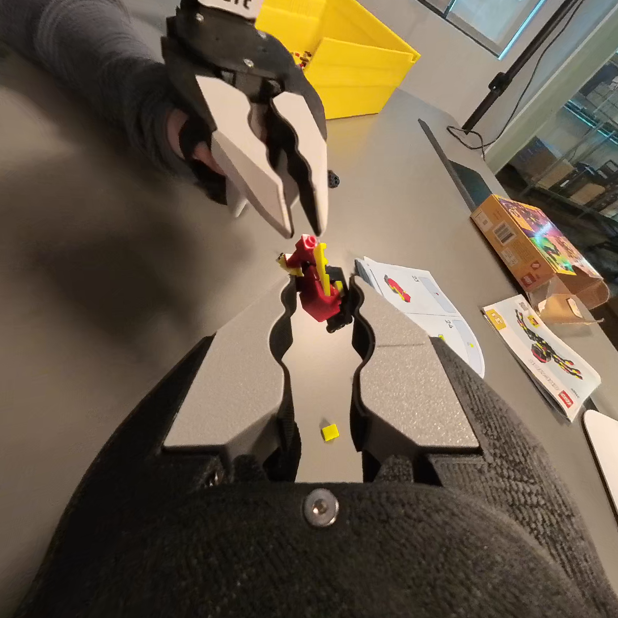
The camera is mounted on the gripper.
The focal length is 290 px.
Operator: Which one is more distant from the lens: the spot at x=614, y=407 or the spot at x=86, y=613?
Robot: The spot at x=614, y=407.
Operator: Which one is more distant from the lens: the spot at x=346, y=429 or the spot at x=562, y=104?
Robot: The spot at x=562, y=104.
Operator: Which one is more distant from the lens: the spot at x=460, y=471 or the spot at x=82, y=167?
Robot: The spot at x=82, y=167.
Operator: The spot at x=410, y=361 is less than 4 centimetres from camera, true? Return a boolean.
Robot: False
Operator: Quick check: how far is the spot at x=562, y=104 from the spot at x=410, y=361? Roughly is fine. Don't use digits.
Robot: Three hundred eighty-nine centimetres.
